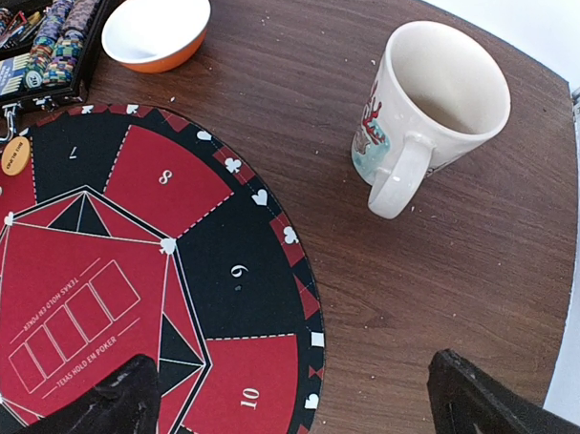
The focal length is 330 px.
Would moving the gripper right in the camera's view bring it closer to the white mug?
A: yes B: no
A: yes
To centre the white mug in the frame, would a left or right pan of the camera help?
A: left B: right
B: right
